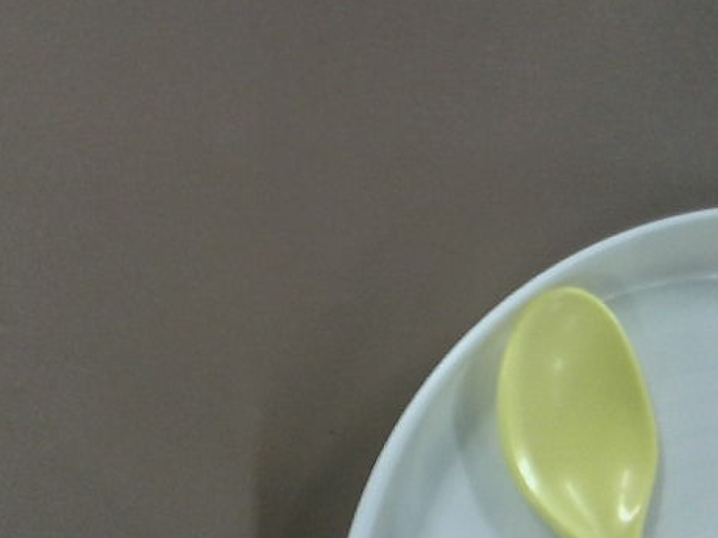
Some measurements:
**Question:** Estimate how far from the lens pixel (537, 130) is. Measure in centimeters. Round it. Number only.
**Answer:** 18

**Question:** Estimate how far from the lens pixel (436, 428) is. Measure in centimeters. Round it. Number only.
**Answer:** 16

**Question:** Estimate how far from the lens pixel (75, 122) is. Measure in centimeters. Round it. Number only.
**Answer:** 17

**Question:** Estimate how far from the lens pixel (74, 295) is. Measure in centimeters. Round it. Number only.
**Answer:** 16

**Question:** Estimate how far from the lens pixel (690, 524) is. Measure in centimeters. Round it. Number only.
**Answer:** 17

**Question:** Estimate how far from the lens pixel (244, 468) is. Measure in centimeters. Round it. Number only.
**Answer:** 17

